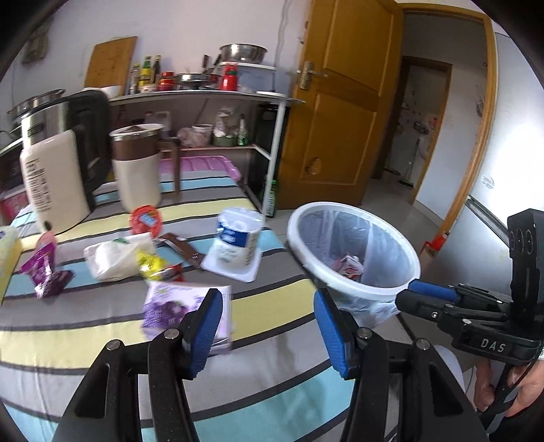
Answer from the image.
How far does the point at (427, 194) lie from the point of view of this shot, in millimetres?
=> 1956 millimetres.
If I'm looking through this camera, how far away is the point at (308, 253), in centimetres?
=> 27.6 centimetres.
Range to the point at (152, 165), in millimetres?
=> 268 millimetres.
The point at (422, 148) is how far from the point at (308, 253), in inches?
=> 152.4 inches.
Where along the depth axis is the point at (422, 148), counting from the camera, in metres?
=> 2.676 metres.
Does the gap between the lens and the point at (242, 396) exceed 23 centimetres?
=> No.
